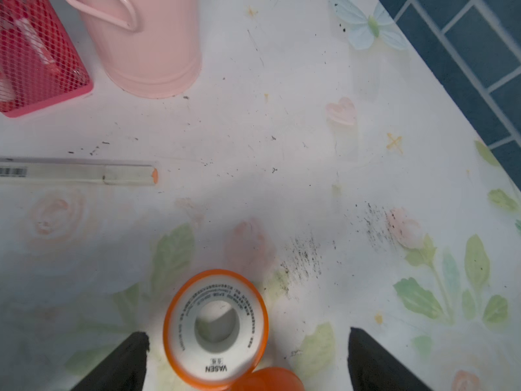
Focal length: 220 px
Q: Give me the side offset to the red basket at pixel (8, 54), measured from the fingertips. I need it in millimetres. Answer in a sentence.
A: For the fingers to line up with the red basket at pixel (8, 54), the hand should shift 153 millimetres to the left.
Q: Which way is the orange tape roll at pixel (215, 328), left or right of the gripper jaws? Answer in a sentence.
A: To grasp the orange tape roll at pixel (215, 328), the jaws have to slide left.
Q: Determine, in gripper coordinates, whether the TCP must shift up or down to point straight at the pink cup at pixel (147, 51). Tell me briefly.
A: It's up.
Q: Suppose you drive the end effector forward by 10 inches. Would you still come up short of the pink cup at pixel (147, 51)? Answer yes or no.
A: no
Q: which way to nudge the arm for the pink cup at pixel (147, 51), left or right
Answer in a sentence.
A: Horizontally, the pink cup at pixel (147, 51) is offset from the gripper to the left.
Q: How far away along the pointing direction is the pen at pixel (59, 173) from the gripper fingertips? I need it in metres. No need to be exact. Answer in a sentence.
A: Only counting the approach direction, the pen at pixel (59, 173) is forward of the fingertip plane by 0.10 metres.
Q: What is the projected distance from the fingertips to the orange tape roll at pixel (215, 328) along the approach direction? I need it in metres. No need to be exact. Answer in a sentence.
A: In the pointing direction, the distance still to close between the jaws and the orange tape roll at pixel (215, 328) is 0.05 metres.
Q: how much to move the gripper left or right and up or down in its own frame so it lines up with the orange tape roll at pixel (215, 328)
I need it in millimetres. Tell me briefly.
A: You'd move 23 millimetres to the left and 61 millimetres down.
